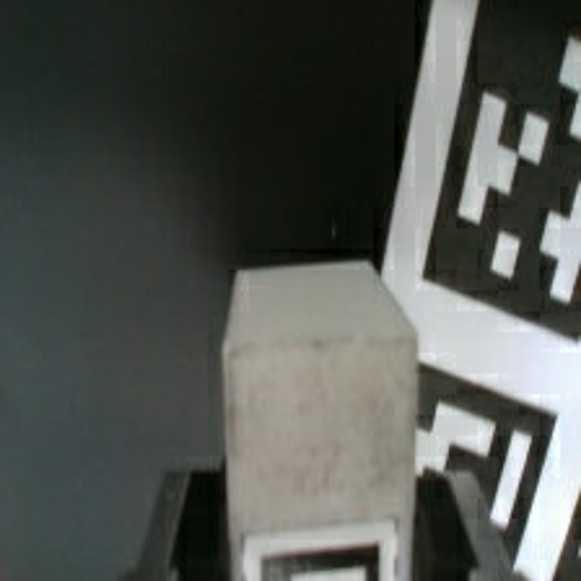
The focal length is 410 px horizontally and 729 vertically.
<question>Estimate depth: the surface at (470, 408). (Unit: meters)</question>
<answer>About 0.120 m.</answer>
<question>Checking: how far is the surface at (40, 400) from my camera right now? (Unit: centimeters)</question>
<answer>11.5 cm.</answer>
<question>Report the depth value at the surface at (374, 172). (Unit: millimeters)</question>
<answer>Approximately 106 mm.</answer>
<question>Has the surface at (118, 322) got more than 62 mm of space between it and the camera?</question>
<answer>Yes.</answer>
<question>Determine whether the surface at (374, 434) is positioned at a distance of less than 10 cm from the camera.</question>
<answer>Yes.</answer>
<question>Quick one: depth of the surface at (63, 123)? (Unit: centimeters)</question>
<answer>Roughly 10.1 cm from the viewpoint.</answer>
